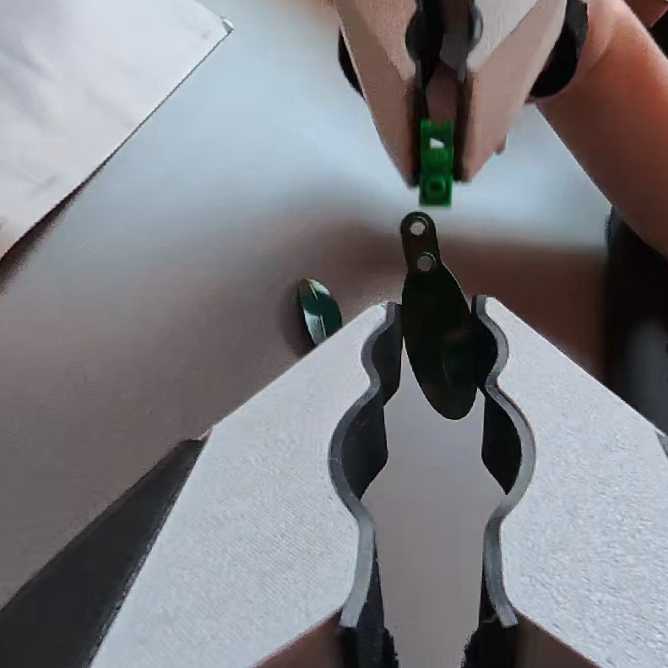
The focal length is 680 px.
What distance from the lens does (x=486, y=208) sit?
14.16 inches

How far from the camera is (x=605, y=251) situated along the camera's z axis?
39.5 cm

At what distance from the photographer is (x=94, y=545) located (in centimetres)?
8.4

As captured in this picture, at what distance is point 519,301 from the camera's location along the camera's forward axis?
0.330 meters

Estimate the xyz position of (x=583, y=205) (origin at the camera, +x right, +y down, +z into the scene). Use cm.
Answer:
(16.1, -8.0, 41.2)

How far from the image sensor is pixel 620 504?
7.8cm

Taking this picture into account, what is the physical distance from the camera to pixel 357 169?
324mm

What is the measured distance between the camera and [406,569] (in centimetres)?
22.2

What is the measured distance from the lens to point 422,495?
0.242 meters

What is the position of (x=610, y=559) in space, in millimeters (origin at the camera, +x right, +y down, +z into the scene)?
(32, 26, 72)

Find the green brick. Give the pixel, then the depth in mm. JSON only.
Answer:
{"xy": [436, 162], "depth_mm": 163}
